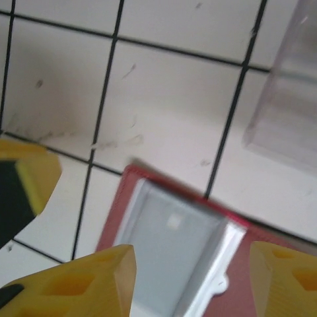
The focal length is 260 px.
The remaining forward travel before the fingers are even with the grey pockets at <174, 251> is 3.1in.
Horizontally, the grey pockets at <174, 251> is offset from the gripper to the left.
